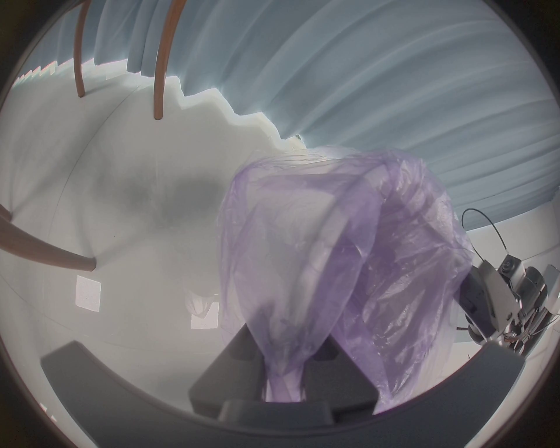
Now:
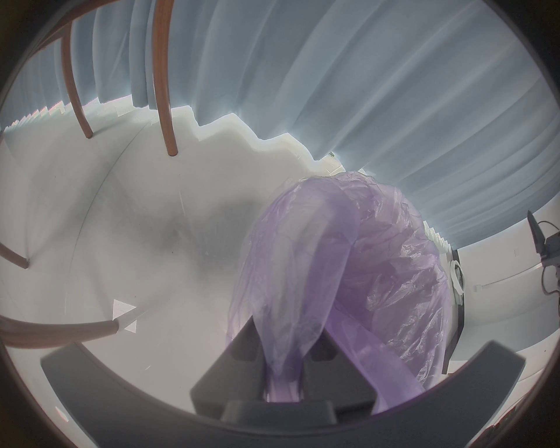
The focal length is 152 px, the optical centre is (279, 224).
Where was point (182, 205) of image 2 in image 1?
[162, 162]
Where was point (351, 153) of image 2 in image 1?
[315, 138]
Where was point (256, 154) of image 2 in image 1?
[231, 127]
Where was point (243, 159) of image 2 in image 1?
[219, 130]
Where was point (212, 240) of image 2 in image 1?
[186, 192]
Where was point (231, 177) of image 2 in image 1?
[206, 143]
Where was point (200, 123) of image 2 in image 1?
[185, 94]
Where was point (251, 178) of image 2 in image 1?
[223, 147]
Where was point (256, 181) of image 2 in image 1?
[228, 150]
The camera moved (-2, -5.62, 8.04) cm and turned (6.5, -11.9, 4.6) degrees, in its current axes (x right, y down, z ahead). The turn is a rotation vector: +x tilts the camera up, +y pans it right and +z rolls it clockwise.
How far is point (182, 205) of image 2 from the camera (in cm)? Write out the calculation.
Same point in image 1: (162, 162)
Lens distortion: too large to triangulate
Depth by eye ≈ 30.7 cm
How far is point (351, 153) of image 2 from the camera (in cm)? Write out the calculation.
Same point in image 1: (315, 138)
Lens distortion: too large to triangulate
Depth by eye ≈ 51.8 cm
